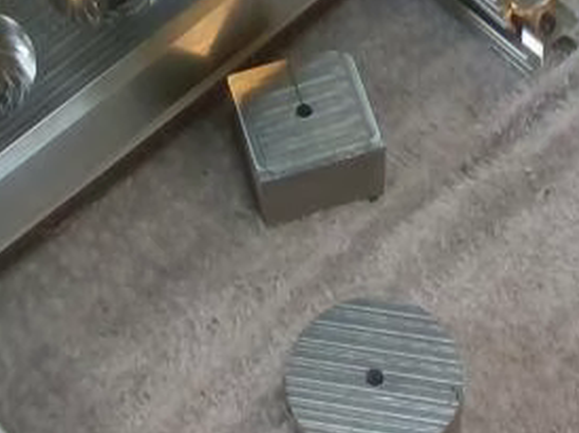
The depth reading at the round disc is 35.4 centimetres.
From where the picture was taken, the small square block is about 38.7 centimetres away.
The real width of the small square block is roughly 4.1 centimetres.
